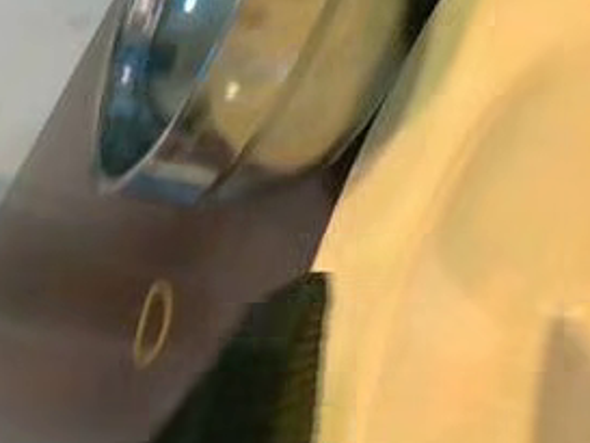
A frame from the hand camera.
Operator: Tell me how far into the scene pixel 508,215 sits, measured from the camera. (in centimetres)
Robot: 18.1
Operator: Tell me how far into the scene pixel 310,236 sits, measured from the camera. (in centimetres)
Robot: 30.1
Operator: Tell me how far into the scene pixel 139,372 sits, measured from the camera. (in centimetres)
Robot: 42.4
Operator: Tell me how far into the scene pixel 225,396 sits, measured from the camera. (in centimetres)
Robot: 8.7
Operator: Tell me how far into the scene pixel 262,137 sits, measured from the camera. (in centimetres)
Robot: 24.5
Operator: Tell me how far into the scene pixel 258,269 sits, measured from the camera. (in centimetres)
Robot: 33.2
